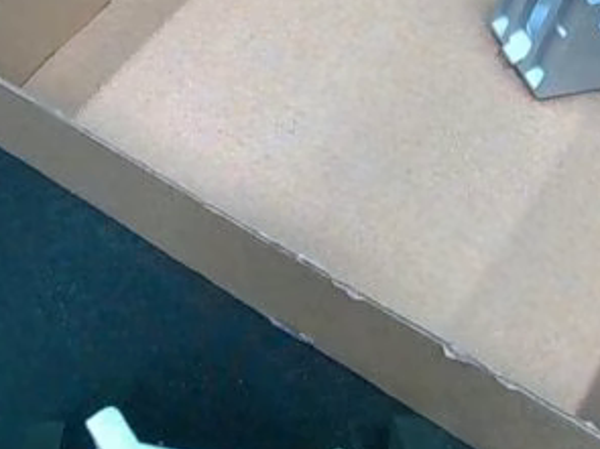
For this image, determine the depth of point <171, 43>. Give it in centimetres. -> It's 25.6 centimetres away.
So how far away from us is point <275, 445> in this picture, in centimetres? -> 19.7 centimetres or so.
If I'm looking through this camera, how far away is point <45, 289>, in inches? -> Maybe 8.2 inches.
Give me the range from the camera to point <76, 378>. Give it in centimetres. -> Roughly 19.8 centimetres from the viewpoint.
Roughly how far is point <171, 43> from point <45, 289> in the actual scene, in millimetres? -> About 94 millimetres, straight-line.
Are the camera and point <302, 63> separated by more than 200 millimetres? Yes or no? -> yes
